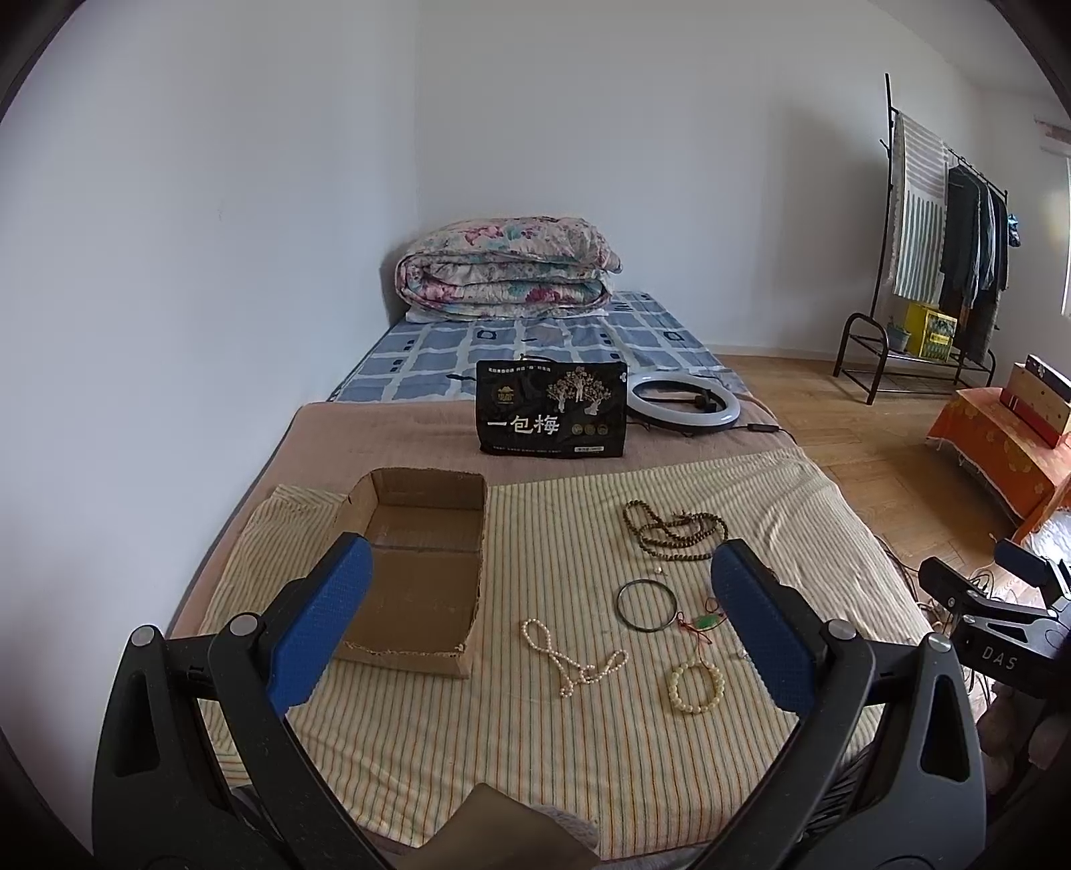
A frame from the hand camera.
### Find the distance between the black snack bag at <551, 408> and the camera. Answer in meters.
Relative to the camera, the black snack bag at <551, 408> sits at a depth of 0.64 m.

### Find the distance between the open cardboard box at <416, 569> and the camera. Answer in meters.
Relative to the camera, the open cardboard box at <416, 569> sits at a depth of 0.45 m.

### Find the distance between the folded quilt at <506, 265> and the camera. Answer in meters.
Relative to the camera, the folded quilt at <506, 265> sits at a depth of 1.27 m.

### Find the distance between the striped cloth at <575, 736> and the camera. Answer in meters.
Relative to the camera, the striped cloth at <575, 736> sits at a depth of 0.29 m.

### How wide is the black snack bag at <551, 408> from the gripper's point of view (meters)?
The width of the black snack bag at <551, 408> is 0.15 m.

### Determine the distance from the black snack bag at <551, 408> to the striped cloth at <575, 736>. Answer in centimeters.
A string stretched from the black snack bag at <551, 408> to the striped cloth at <575, 736> would measure 46 cm.

